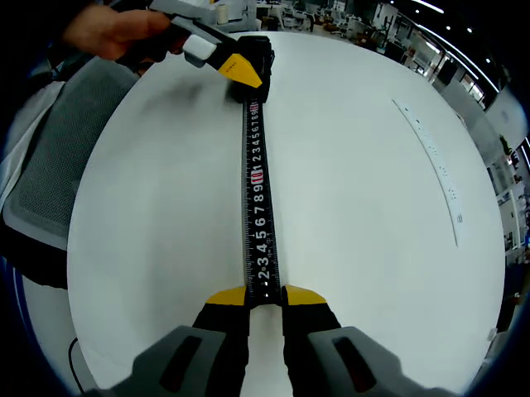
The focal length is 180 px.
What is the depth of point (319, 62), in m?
0.278
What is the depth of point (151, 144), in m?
0.179
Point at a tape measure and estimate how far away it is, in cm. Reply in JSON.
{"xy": [263, 287], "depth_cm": 11.0}
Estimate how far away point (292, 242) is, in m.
0.143
